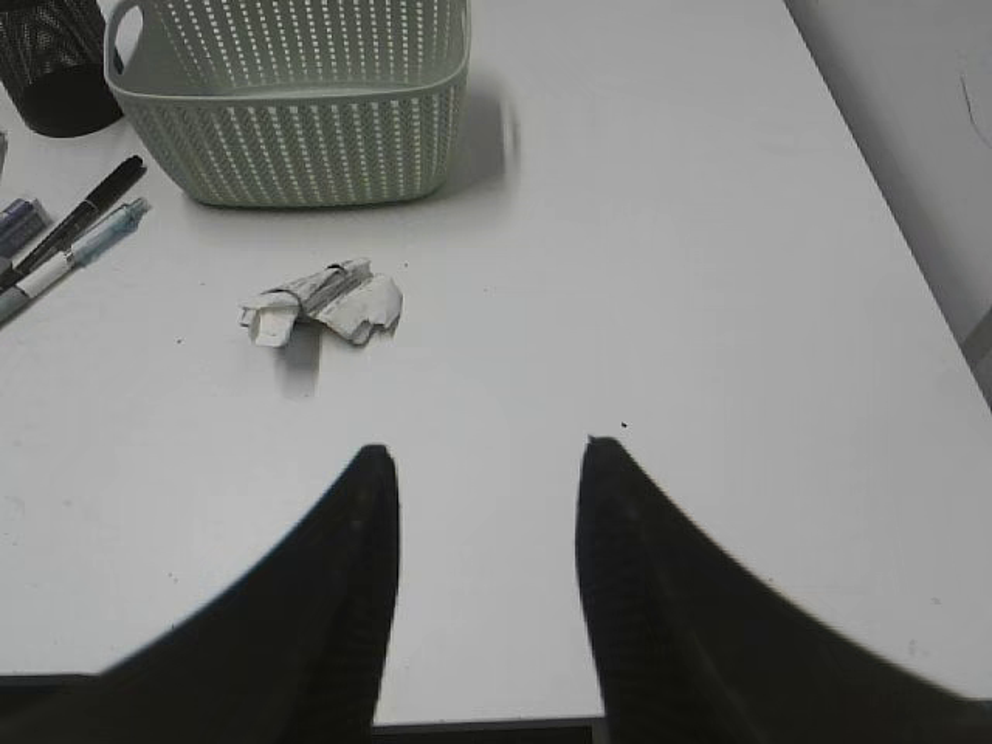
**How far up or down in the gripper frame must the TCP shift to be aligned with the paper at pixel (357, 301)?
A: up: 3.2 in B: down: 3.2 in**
B

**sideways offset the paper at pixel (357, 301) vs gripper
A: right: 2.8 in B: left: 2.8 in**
B

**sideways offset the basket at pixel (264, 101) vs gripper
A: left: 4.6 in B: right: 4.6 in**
A

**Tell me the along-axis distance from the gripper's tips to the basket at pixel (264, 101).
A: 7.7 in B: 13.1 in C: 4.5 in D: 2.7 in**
B

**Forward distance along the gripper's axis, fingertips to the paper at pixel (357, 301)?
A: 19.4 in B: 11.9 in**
B

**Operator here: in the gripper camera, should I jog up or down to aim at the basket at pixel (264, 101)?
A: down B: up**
B

